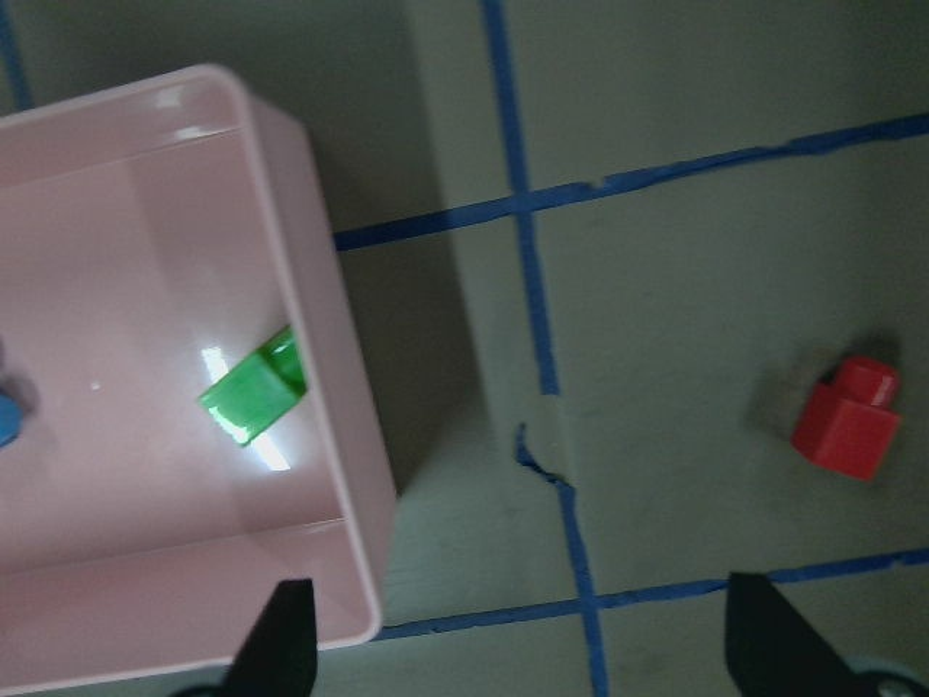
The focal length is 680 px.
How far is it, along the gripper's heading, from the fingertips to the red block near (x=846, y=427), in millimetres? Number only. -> 185
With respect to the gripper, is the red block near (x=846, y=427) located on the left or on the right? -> right
